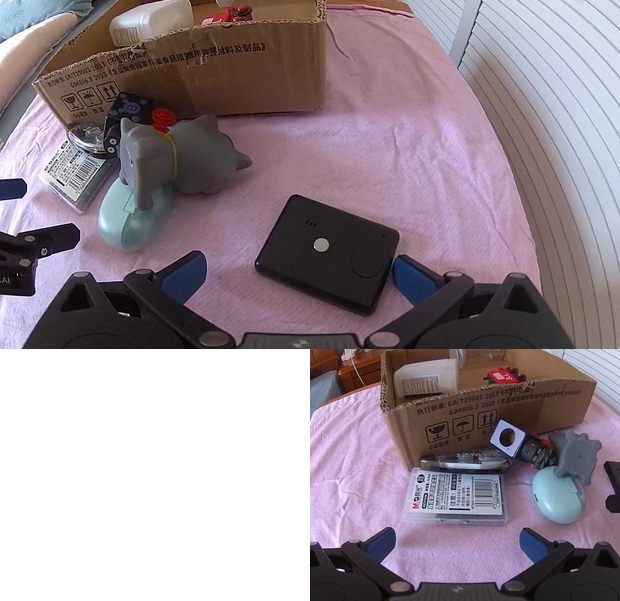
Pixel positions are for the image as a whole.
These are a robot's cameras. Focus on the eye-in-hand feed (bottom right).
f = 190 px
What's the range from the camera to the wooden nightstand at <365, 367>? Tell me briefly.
Estimated at 0.672 metres.

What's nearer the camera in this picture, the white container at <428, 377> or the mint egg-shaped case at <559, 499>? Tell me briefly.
Pretty sure it's the mint egg-shaped case.

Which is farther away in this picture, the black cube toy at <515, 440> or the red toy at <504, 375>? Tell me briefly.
the red toy

